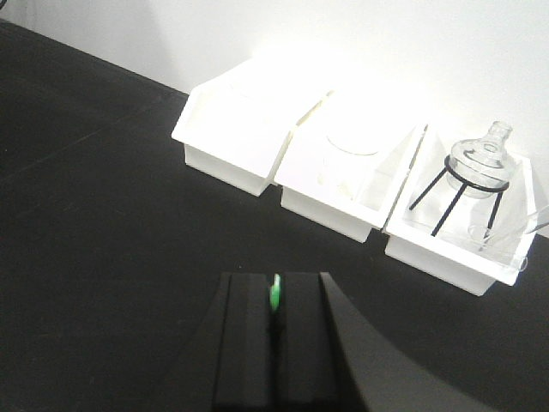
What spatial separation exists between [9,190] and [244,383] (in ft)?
1.809

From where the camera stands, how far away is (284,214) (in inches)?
23.47

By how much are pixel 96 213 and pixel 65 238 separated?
5.2 centimetres

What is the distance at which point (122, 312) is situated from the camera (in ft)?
1.390

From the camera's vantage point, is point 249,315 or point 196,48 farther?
point 196,48

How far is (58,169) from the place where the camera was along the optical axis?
57.6 centimetres

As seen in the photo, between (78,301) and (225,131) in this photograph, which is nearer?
(78,301)

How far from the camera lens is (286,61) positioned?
72.1 cm

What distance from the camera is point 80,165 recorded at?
1.944 ft

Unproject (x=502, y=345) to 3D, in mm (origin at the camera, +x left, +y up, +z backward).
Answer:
(-260, -176, -489)

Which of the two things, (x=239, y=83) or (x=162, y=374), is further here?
(x=239, y=83)

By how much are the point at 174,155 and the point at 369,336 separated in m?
0.600

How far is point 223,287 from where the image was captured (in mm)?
113

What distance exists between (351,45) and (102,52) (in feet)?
1.696

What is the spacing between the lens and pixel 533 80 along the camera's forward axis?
0.587 m

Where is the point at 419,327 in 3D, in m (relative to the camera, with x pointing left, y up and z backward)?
(-0.163, -0.154, -0.484)

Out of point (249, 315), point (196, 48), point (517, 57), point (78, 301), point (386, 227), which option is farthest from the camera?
point (196, 48)

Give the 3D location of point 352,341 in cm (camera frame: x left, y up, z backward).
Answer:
(-1.6, -3.0, -8.5)

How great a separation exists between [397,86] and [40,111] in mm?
566

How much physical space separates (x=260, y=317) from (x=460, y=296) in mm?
504

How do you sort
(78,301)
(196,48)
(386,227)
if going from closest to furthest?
(78,301) → (386,227) → (196,48)

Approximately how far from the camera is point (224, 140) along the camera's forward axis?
68.9cm

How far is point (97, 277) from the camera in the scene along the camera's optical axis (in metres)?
0.451
